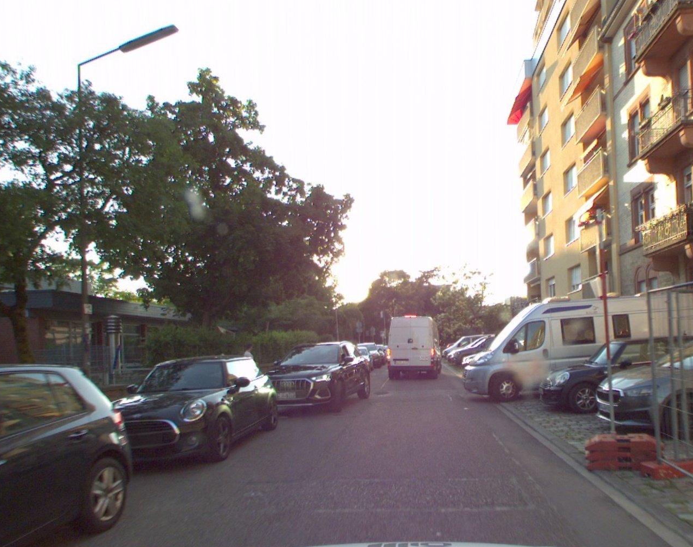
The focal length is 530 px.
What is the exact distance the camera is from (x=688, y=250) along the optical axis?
48.1ft

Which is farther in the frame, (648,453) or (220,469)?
(220,469)

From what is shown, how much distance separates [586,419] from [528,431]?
1415 millimetres

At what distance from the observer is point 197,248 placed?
805 inches

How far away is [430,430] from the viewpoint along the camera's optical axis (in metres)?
8.27

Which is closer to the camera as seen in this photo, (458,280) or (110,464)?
(110,464)

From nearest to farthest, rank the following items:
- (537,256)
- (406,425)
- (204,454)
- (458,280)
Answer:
(204,454) → (406,425) → (537,256) → (458,280)

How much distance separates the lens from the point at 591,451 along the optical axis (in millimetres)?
5666

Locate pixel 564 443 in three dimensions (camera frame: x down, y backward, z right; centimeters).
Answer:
(237, -695, 311)

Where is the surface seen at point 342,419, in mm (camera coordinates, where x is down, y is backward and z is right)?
(2859, -10193, -51)

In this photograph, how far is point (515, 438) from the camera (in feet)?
24.2

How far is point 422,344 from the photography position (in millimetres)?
20742

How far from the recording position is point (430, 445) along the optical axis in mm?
7111

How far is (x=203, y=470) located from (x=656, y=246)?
1586 cm

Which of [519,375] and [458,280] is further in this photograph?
[458,280]

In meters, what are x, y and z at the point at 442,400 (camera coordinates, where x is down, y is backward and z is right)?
(3.17, -12.79, 2.46)

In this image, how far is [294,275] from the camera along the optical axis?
2837 centimetres

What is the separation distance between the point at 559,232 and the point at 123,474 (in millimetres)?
30320

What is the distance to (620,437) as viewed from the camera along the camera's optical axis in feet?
18.4

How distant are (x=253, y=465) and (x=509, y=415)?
18.3 ft

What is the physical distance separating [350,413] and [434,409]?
6.07ft

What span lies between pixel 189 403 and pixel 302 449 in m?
1.67

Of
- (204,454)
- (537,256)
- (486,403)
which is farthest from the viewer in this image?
(537,256)
